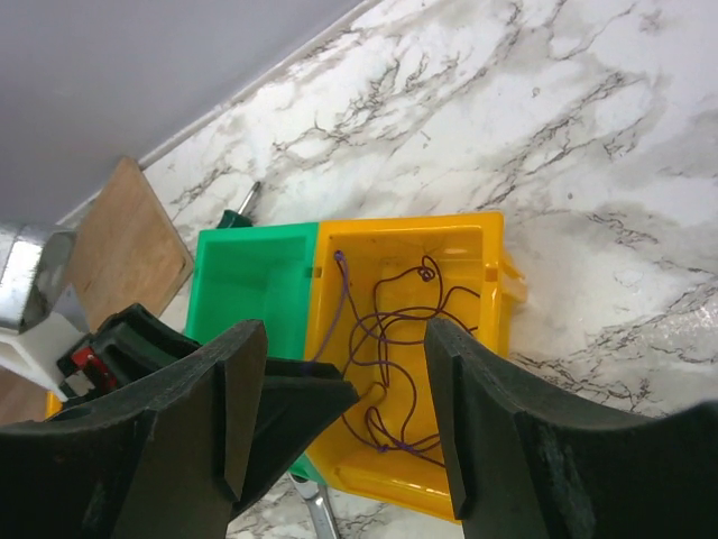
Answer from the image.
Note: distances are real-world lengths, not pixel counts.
The spot at pixel (573,76) and the spot at pixel (222,366) are 31.4cm apart.
Between the spot at pixel (410,288) and the spot at pixel (222,366), the lens is nearest to the spot at pixel (222,366).
In this photo, of the spot at pixel (419,23) and the spot at pixel (603,422), the more distant one is the spot at pixel (419,23).
Looking through the camera, the spot at pixel (573,76) is about 30.5cm away.
Looking through the camera, the spot at pixel (388,116) is about 38.1cm away.
The spot at pixel (348,314) sits 30.6cm from the camera.
